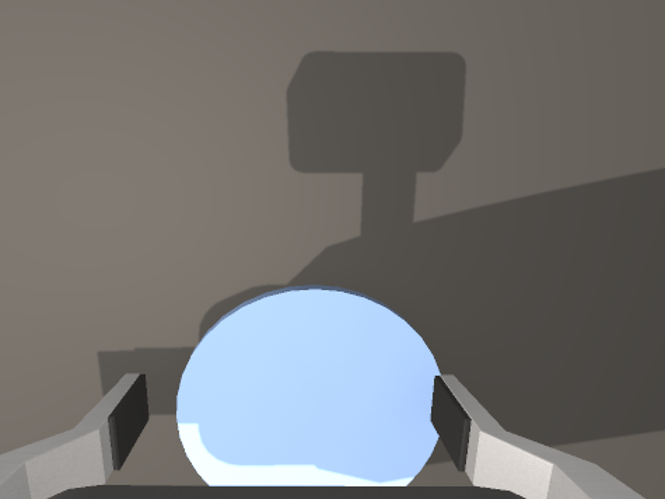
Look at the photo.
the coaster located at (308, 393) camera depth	0.113 metres.
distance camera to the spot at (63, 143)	0.090 metres.
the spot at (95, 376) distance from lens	0.107 metres.
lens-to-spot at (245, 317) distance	0.105 metres.
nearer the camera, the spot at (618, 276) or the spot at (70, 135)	The spot at (70, 135).
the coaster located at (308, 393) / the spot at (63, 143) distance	0.101 metres.
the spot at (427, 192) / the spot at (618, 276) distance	0.066 metres.
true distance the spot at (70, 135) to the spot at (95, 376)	0.073 metres.
